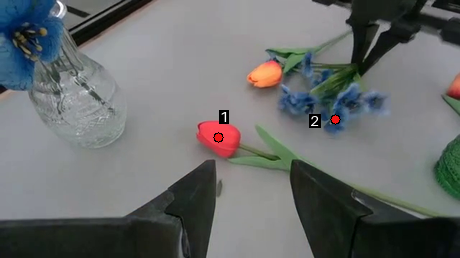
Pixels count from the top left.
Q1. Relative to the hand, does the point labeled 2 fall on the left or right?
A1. Right, I think.

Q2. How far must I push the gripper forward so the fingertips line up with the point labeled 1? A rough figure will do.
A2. 127 millimeters.

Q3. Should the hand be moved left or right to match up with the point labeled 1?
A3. That's left.

